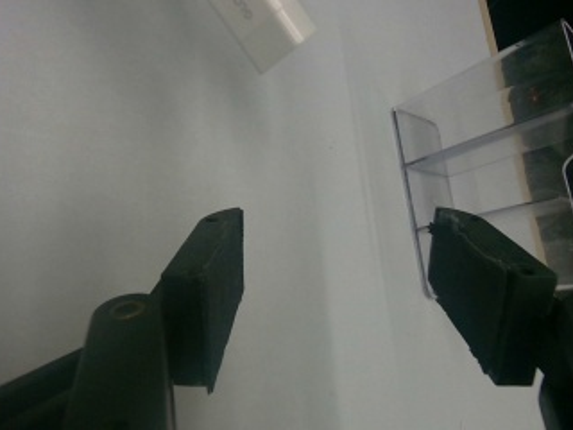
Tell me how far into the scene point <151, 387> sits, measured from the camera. About 0.049 m.
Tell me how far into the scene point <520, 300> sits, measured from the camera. About 0.067 m.
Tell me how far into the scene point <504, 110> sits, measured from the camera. About 0.200 m.
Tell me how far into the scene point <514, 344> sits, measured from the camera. About 0.069 m.
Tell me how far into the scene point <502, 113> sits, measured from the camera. About 0.201 m.
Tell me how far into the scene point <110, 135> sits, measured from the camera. About 0.134 m.
